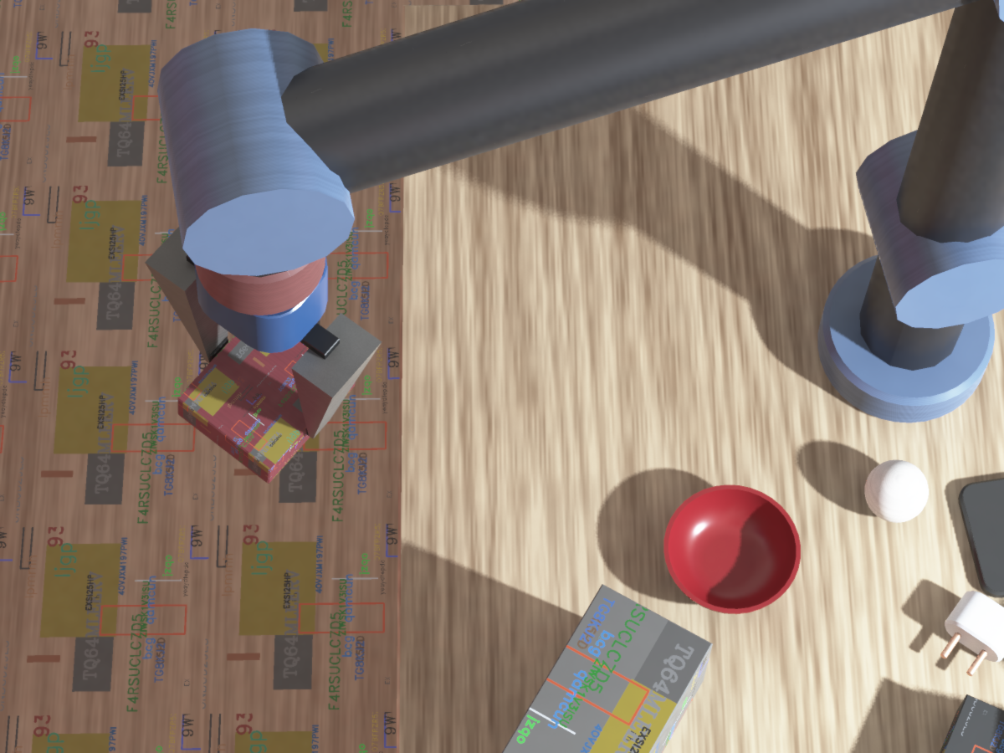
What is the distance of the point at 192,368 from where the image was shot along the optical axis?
2260mm

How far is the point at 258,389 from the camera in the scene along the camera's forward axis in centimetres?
142.8

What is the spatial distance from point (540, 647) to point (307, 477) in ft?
2.491

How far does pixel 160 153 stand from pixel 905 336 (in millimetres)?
1069

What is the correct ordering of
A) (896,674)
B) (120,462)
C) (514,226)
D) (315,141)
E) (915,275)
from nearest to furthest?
1. (315,141)
2. (915,275)
3. (896,674)
4. (514,226)
5. (120,462)

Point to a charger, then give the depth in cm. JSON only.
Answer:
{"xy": [976, 628], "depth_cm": 146.5}

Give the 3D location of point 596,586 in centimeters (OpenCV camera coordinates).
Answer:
(5.9, 13.3, 150.3)

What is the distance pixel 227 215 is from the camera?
114.5cm

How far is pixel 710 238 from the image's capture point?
1.608m

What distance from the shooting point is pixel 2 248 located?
231.3cm

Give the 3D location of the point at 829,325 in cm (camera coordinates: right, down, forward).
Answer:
(21.2, -3.3, 154.2)

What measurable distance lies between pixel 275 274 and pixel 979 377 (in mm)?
518

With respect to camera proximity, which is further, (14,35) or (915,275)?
(14,35)

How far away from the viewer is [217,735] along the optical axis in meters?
2.110

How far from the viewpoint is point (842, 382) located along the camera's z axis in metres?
1.541

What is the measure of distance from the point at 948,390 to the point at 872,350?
0.178 feet

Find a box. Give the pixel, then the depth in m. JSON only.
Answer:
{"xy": [249, 406], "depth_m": 1.423}

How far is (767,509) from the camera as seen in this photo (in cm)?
150.4

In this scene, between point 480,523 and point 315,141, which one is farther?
point 480,523
